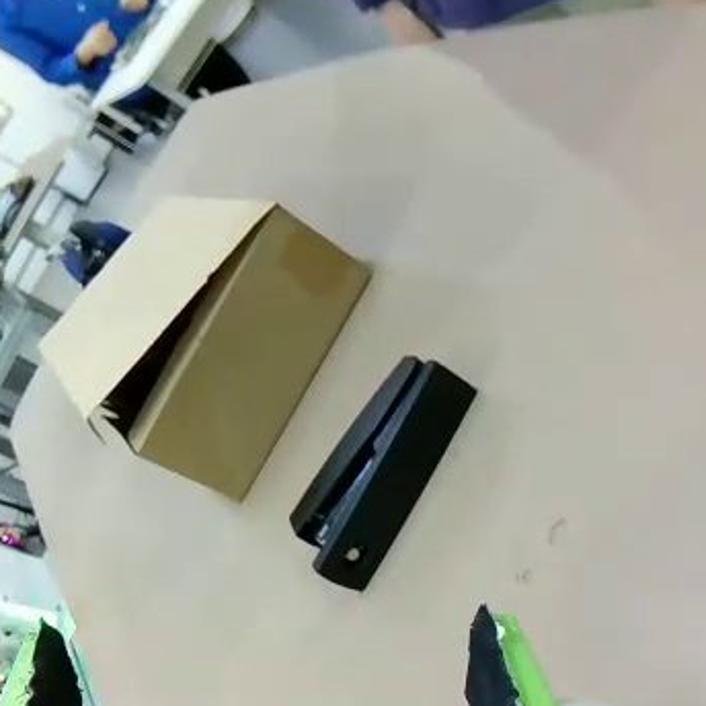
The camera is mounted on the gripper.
Input: Does the black stapler at 380,466 stretch wider than 2 centimetres?
Output: yep
Input: Which is nearer in depth, the box at 204,345 or the black stapler at 380,466? Reply in plain English.
Output: Comparing the box at 204,345 and the black stapler at 380,466, the smaller distance from the camera belongs to the black stapler.
Input: Before I go further, how long is the black stapler at 380,466? Reply in plain English.
Output: End to end, the black stapler at 380,466 spans about 11.9 centimetres.
Input: Distance, the box at 204,345 to the black stapler at 380,466? Reply in plain English.
Output: The distance from the box at 204,345 to the black stapler at 380,466 is 15.7 centimetres.
